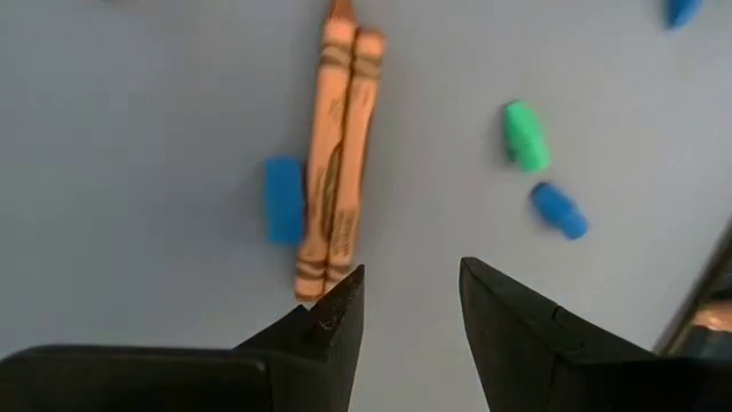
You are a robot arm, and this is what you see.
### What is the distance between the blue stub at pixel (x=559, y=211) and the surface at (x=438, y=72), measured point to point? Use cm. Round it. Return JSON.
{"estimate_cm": 7}

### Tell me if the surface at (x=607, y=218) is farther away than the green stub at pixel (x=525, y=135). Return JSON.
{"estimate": true}

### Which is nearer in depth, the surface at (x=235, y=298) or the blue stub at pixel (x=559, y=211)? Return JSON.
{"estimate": "surface at (x=235, y=298)"}

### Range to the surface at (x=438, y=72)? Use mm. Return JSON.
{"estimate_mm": 122}

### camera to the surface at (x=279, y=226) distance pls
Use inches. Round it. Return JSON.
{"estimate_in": 4}

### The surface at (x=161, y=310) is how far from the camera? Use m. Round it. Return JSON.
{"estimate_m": 0.11}

